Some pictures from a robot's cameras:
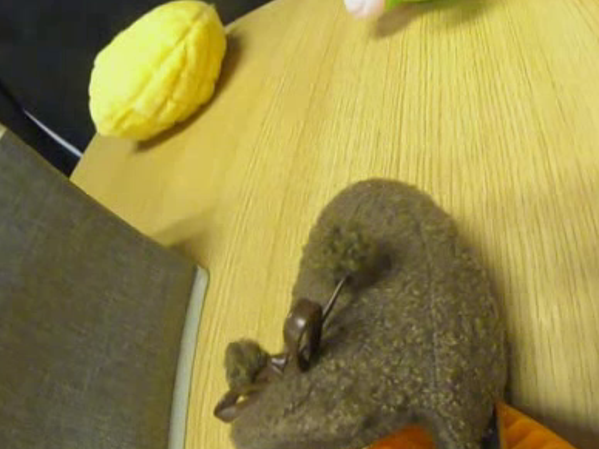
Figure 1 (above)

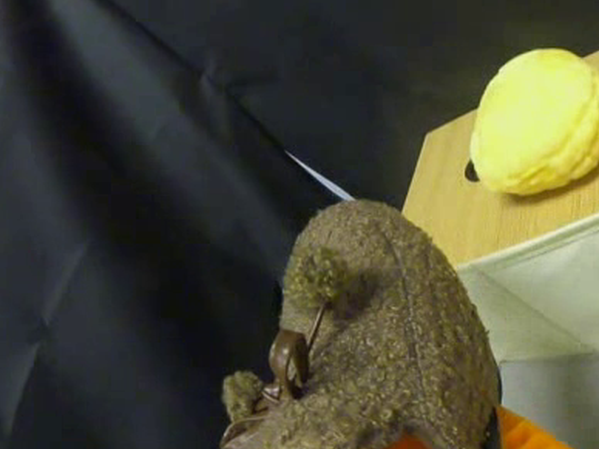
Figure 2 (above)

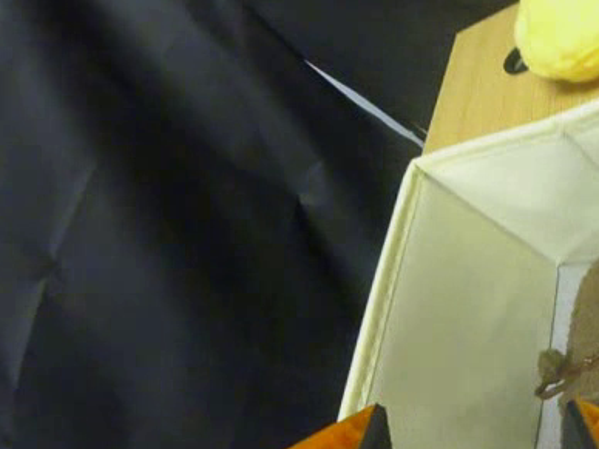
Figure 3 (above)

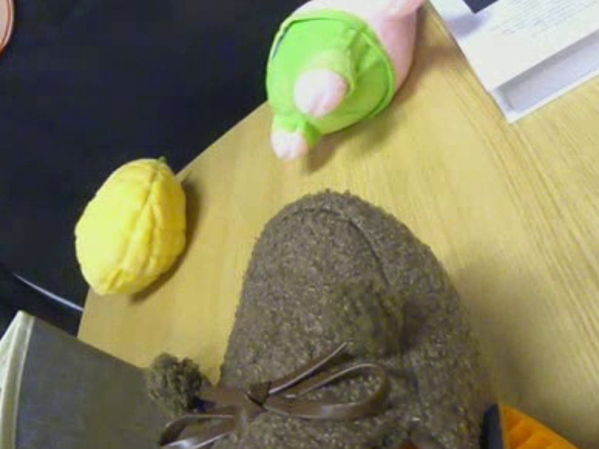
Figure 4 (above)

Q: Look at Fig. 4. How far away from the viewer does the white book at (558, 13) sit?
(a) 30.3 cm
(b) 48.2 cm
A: a
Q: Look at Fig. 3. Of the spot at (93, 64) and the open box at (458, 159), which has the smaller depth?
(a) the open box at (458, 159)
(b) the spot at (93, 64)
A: a
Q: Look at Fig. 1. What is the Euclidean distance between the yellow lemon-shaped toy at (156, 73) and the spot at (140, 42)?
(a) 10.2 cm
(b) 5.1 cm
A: b
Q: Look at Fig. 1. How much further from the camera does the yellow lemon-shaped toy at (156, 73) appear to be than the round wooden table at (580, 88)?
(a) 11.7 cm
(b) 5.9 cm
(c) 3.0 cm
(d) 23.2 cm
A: d
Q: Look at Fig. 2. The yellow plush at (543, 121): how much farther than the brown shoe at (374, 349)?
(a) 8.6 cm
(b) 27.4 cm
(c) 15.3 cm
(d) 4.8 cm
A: b
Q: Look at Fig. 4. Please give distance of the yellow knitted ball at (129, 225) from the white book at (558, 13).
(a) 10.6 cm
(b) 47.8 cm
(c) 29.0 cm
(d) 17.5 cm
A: b
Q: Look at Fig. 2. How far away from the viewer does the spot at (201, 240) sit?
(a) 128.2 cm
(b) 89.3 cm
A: b
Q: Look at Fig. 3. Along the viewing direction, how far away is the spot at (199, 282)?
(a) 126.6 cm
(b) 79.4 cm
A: b
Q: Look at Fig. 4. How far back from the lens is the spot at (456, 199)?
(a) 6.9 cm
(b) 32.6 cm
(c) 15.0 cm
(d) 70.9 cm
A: b
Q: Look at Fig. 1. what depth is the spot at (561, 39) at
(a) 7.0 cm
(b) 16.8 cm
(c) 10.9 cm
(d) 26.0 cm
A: d
